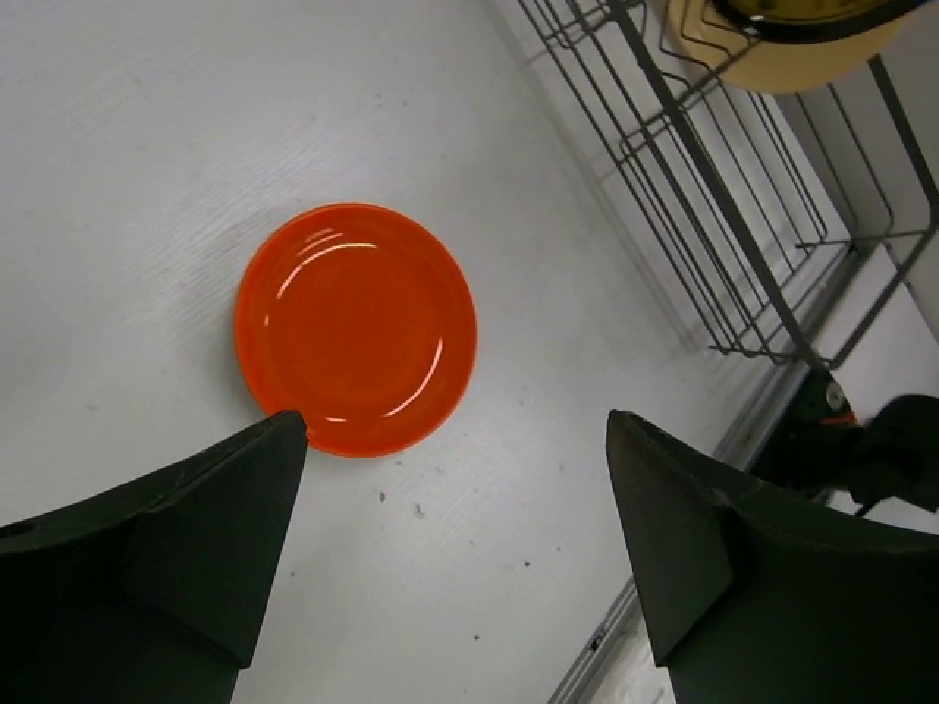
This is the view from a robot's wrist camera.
Input: How far ahead of your fingertips is the tan plate at (773,66), counting only the way the gripper faces in inches?
Output: 14.1 in or so.
Input: Is the tan plate at (773,66) sitting left or right of the fingertips?
Output: I'd say right.
Input: How far off is the orange plate at (357,316) from the hand's fingertips in inches?
Output: I'd put it at 8.6 in.
